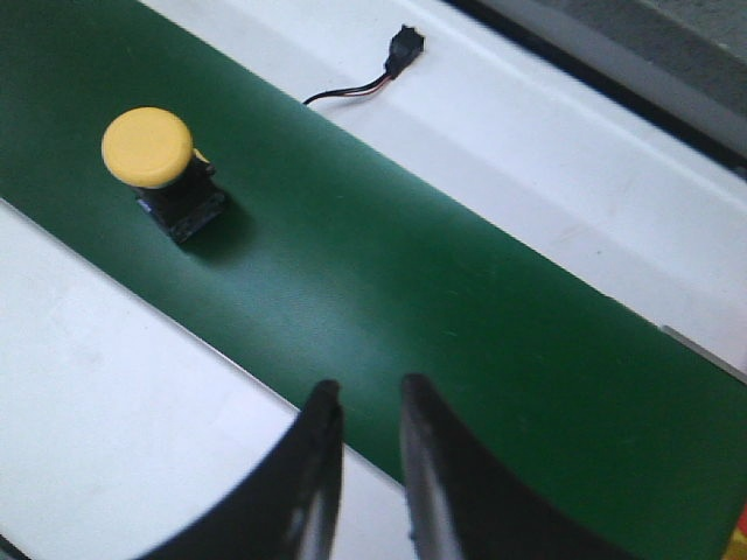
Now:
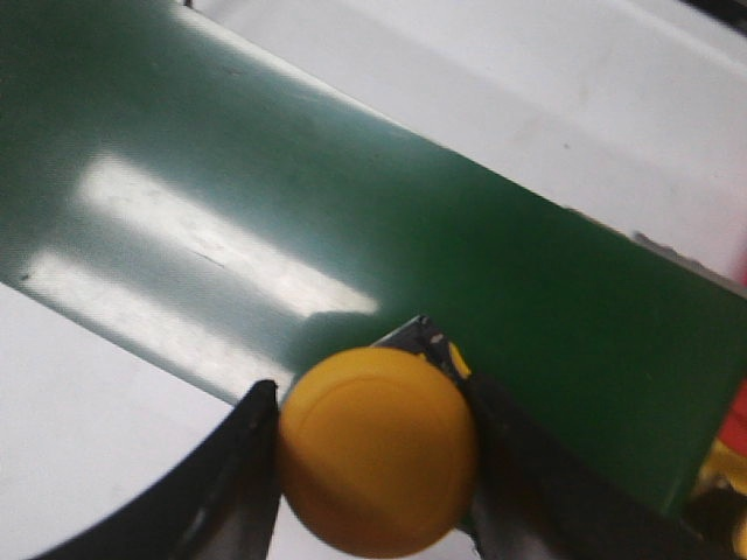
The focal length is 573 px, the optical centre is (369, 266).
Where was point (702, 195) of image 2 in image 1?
[711, 303]
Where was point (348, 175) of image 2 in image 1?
[433, 250]
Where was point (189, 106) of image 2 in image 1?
[315, 187]
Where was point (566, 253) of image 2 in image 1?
[606, 329]
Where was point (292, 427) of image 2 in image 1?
moved
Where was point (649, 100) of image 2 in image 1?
[666, 223]
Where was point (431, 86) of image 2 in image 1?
[489, 194]
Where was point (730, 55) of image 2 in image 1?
[732, 194]
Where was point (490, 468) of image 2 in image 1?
on the gripper
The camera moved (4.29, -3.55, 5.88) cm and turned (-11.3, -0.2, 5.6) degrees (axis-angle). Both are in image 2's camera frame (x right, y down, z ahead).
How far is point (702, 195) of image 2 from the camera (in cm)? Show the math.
Match in image 1: (711, 303)
Lens distortion: small
With the camera's turn undone = (711, 303) rotated by (11.3, 0.2, -5.6) degrees = (714, 155)
Disparity in y = 155 − 195 = -40 px
Pixels from centre = 155 − 266 = -111 px
Depth = (focal length × move down − pixels from centre × move ahead) / disparity = (573 × (-3.55) − (-111) × 5.88) / (-40) = (-2034.15 − (-652.68)) / (-40) = -1381.47 / (-40) = 34.5 cm
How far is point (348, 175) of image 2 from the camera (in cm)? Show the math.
Match in image 1: (433, 250)
Lens distortion: small
With the camera's turn undone = (433, 250) rotated by (11.3, 0.2, -5.6) degrees = (429, 128)
Disparity in x = 429 − 348 = 81 px
Pixels from centre = 429 − 369 = 60 px
Depth = (focal length × move right − pixels from centre × move ahead) / disparity = (573 × 4.29 − 60 × 5.88) / 81 = (2458.17 − 352.8) / 81 = 2105.37 / 81 = 26.0 cm
